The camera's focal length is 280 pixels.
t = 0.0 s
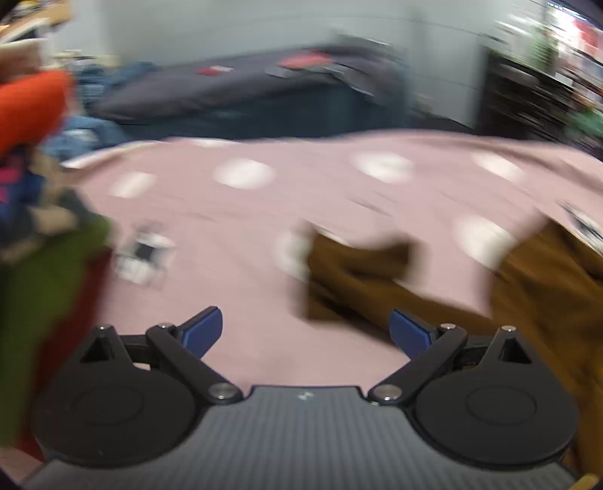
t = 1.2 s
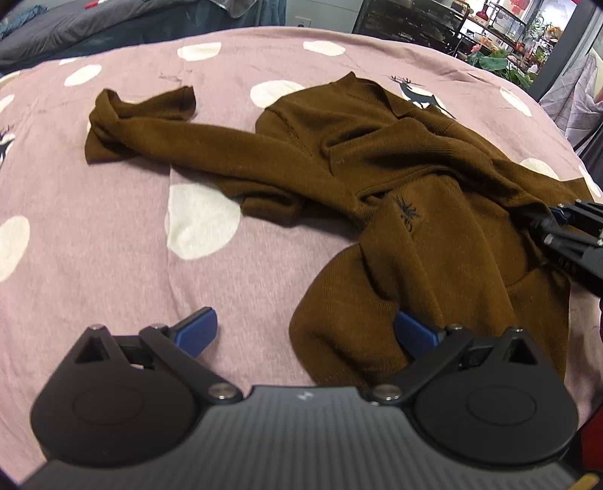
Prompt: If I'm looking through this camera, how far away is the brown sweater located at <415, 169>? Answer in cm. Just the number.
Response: 21.1

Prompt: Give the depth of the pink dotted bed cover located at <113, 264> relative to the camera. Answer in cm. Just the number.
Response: 16.3

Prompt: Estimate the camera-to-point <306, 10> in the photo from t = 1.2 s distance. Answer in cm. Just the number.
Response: 106.3

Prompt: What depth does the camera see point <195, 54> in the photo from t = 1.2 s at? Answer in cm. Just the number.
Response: 32.6

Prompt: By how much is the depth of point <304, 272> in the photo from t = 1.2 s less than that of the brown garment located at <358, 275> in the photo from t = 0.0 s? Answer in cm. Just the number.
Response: 4.8

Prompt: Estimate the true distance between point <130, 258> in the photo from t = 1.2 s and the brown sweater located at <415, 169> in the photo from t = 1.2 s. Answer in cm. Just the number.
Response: 22.7

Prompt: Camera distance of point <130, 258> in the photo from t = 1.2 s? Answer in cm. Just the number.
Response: 16.9

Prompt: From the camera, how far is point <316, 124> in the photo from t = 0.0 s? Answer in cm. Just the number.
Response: 80.7

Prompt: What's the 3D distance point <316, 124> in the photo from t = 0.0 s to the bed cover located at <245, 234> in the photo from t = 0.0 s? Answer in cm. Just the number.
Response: 62.1

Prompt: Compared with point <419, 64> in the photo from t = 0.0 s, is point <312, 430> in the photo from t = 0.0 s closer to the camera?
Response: yes

